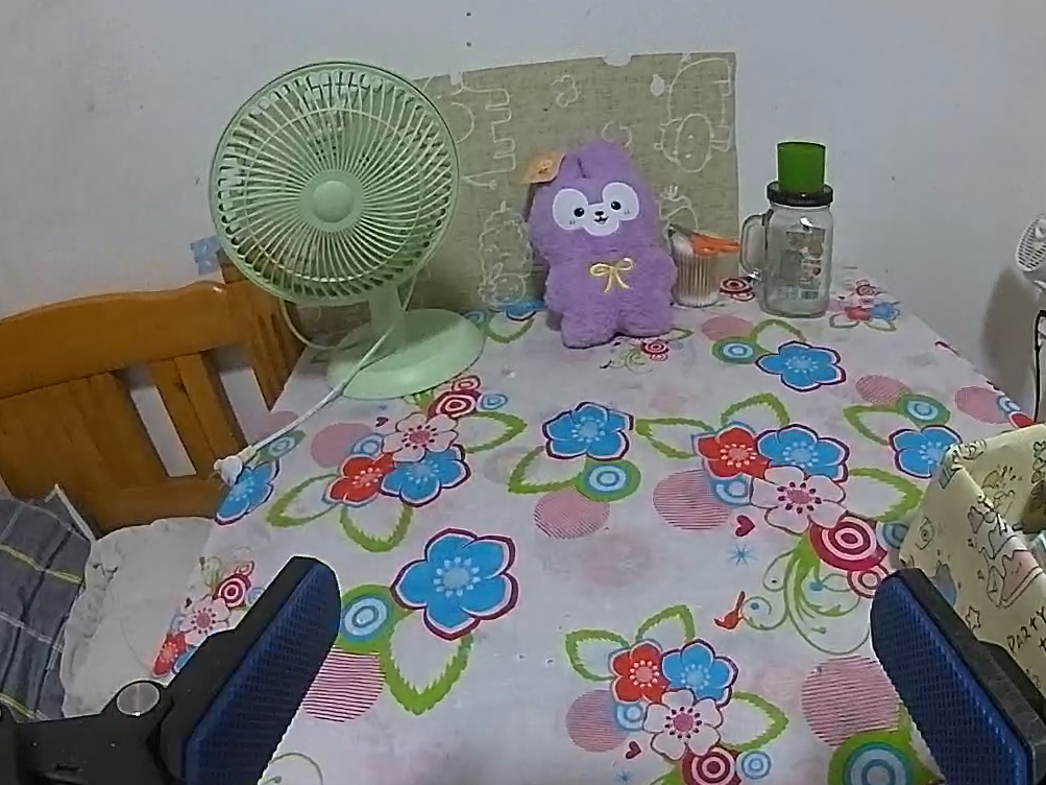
Prompt: What camera-frame translation would place the purple plush toy at (x=591, y=213) exactly where the green lid at (x=800, y=157) is (left/right, up/down, forward/back)?
Response: 0.216 m right, 0.057 m up, 0.042 m back

Prompt: How must the green lid at (x=800, y=157) translate in the camera frame (left/right, up/down, forward/back) to arrive where the green desk fan at (x=336, y=175) is?
Response: 0.419 m left, 0.067 m down, 0.150 m back

Prompt: From what you can see, is the purple plush toy narrow enough to fit between fingers opened to 0.06 m? (Y/N)
Response: N

